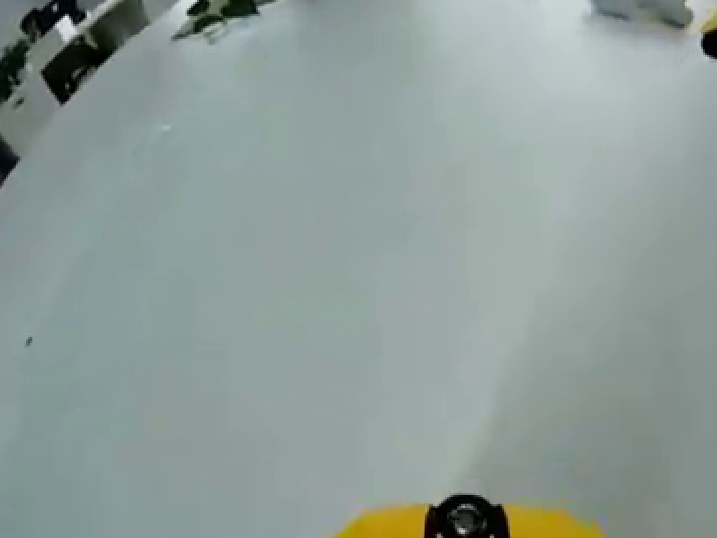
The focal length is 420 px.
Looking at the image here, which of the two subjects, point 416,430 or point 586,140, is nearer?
point 416,430

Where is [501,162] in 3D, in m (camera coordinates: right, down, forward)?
(0.091, -0.072, 0.258)

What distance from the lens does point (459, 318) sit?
20.9 centimetres

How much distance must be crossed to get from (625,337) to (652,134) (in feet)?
0.568

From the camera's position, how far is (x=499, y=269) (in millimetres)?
217

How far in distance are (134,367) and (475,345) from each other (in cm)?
22.5

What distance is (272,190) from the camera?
301mm

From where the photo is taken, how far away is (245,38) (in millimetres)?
506

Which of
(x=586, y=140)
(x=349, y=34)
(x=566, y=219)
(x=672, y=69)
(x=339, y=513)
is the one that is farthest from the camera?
(x=349, y=34)

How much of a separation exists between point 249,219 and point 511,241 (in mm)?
178

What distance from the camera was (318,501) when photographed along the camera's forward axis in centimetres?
17.9

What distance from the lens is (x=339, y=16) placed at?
462 millimetres

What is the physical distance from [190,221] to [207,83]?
0.238m

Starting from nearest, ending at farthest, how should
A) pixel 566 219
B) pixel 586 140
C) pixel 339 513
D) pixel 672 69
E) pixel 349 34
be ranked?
pixel 339 513, pixel 566 219, pixel 586 140, pixel 672 69, pixel 349 34

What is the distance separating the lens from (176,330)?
259mm

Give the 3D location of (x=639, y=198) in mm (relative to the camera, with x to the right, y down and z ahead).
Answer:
(172, -50, 217)

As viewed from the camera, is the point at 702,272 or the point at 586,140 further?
the point at 586,140

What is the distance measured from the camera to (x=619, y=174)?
23.0 centimetres

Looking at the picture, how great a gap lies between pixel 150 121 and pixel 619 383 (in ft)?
1.759

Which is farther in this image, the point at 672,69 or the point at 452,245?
the point at 672,69

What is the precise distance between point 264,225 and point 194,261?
59 mm

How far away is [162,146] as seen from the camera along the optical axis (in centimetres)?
39.8

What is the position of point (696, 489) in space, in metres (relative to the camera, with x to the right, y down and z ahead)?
(0.152, 0.101, 0.126)
